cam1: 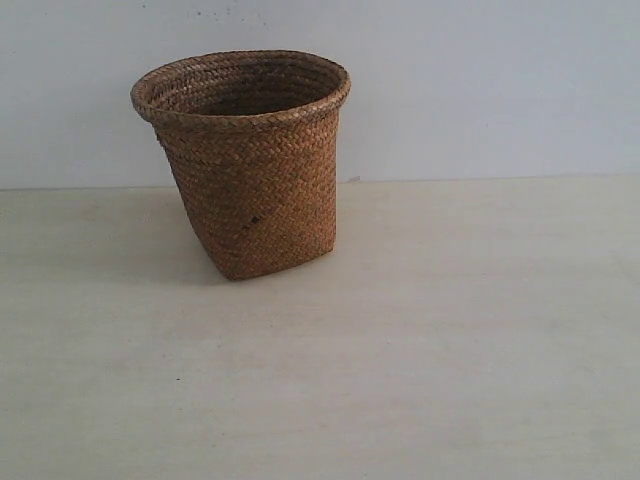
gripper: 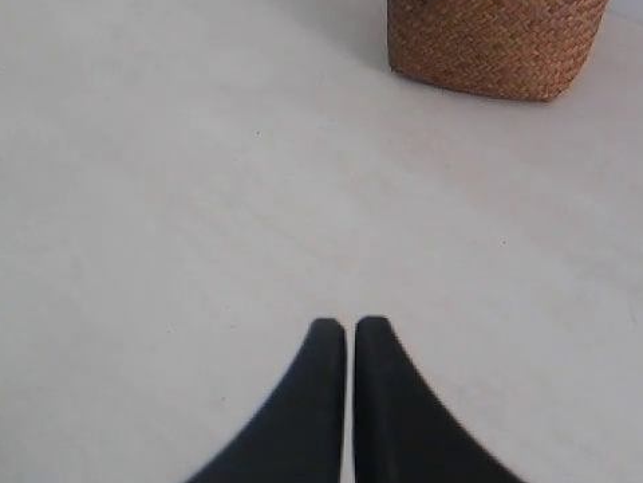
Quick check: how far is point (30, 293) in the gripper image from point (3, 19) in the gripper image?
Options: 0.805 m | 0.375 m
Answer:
0.375 m
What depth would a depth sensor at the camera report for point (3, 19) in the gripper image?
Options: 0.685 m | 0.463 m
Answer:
0.685 m
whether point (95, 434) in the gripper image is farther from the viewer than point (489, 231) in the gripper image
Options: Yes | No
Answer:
No
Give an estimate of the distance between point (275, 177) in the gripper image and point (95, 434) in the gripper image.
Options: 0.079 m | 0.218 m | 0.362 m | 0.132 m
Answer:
0.218 m
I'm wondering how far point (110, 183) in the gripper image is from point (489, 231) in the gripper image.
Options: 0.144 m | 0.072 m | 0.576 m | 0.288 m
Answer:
0.288 m
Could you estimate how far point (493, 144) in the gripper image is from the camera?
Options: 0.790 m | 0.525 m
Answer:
0.525 m
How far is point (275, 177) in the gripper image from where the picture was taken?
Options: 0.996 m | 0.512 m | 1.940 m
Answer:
0.512 m
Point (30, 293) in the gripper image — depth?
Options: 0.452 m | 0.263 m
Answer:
0.452 m
